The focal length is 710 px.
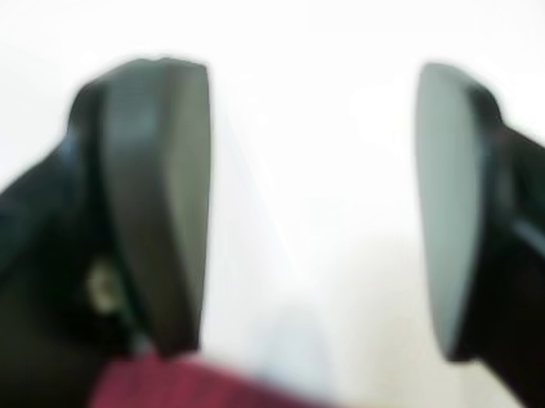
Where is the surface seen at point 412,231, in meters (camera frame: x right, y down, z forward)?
(0.031, 0.006, 0.154)

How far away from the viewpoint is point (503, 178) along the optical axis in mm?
82

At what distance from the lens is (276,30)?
177mm

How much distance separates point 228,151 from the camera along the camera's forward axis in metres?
0.163

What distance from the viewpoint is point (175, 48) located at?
0.175 m

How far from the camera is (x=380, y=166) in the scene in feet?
0.527

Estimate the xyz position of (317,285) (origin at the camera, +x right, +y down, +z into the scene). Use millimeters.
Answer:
(10, 17, 150)

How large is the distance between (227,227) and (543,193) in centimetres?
8.7

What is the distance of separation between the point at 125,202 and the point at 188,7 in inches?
4.28

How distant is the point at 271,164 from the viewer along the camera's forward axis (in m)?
0.162

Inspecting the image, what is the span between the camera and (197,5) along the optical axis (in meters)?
0.181

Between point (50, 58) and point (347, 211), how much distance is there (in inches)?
3.25

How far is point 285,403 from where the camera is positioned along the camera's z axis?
0.142 meters

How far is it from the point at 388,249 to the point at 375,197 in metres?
0.012

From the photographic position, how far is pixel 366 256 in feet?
0.499

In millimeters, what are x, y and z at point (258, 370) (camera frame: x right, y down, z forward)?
(-2, 33, 144)
